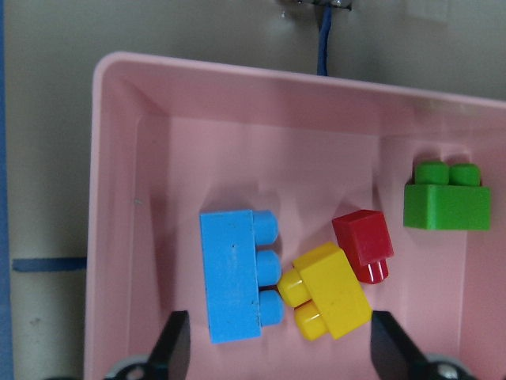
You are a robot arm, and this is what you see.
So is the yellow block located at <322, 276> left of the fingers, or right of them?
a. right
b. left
a
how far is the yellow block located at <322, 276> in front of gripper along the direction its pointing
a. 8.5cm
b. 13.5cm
b
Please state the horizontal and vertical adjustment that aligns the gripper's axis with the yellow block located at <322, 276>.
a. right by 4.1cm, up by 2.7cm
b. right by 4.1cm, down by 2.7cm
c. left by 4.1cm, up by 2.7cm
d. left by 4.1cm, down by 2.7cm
b
